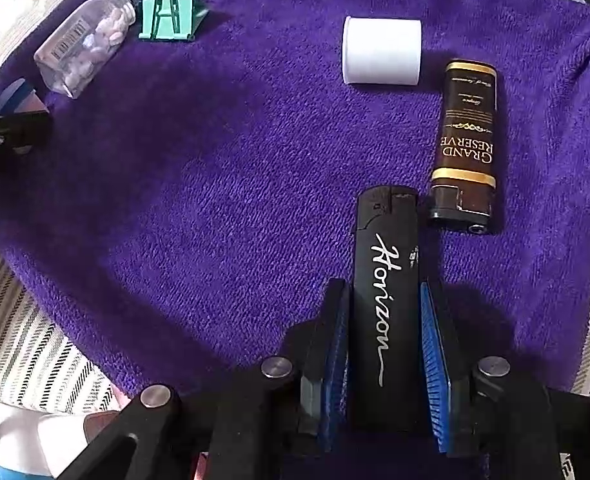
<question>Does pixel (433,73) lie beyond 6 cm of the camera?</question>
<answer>yes</answer>
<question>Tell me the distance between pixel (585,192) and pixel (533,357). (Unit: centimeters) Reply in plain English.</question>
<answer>5.3 cm or so.</answer>
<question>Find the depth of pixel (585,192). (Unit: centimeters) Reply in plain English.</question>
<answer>Approximately 9.5 cm.</answer>
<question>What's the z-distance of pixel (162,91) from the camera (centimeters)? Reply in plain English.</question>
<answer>About 19.0 cm from the camera.</answer>
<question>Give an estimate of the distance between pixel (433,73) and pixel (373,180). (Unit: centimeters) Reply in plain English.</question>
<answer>Around 6.1 cm, point to point.</answer>
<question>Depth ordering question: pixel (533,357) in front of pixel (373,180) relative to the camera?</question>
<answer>yes</answer>
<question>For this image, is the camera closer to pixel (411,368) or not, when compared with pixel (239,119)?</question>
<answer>yes</answer>
